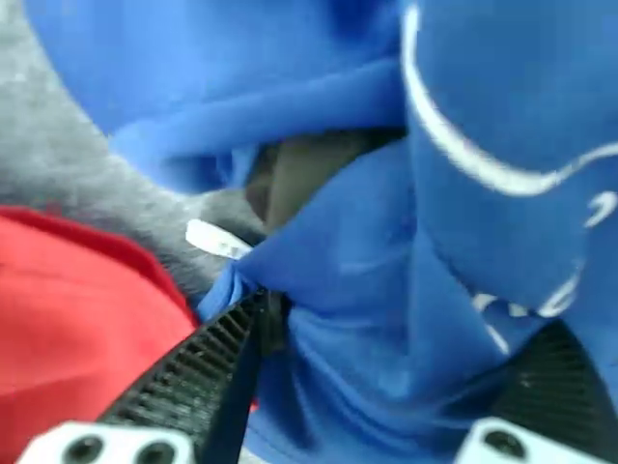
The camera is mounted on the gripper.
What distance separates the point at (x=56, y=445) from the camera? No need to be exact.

~7 cm

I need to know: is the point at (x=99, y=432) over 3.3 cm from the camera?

yes

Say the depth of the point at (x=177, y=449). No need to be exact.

~7 cm

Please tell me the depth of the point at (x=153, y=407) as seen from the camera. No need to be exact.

~8 cm

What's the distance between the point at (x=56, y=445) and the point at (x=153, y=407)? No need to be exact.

~2 cm

